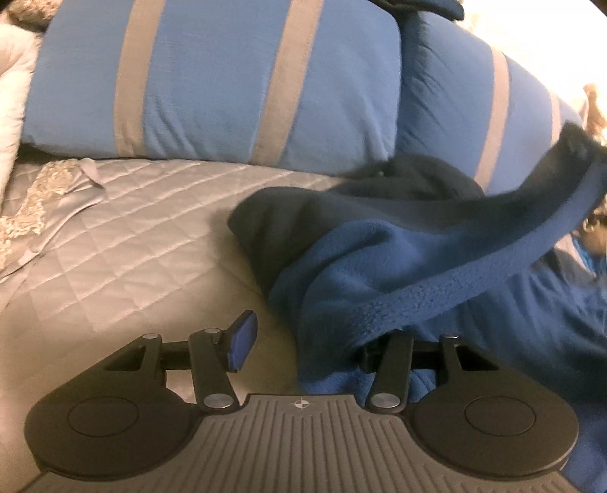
Tell me how far into the scene the point at (261, 170) sits, measured from the camera. [cm] Round it.
37cm
For the log: distance between the grey quilted bedspread at (114, 234) and the point at (261, 170)? [cm] Round it.
22cm
Need to know how much deeper the point at (286, 39) is than the point at (281, 194). [cm] Round it.
4cm
Depth-wise, the grey quilted bedspread at (114, 234) or the point at (294, 58): which comes first?
the grey quilted bedspread at (114, 234)
What's the camera's distance to the point at (499, 115)? [cm] Round it.
37cm
how far apart the point at (188, 60) and the point at (294, 58)
[cm] Round it.
13cm
The point at (281, 194) is how far from the point at (499, 115)? [cm] Round it.
44cm
Can you tell how far the point at (333, 54) is from the camera? [cm] Round it.
30cm
